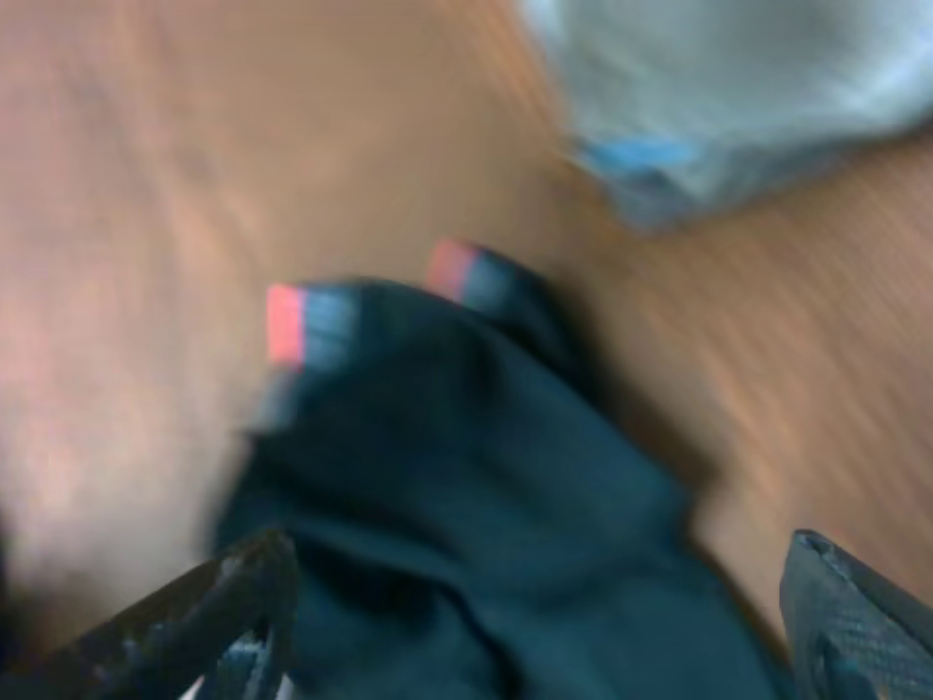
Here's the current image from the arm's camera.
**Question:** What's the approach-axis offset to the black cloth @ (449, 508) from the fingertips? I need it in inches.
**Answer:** 5.4

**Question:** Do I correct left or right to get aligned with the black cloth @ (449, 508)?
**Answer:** left

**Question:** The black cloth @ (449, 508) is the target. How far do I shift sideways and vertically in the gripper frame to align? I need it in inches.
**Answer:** left: 1.5 and down: 3.8

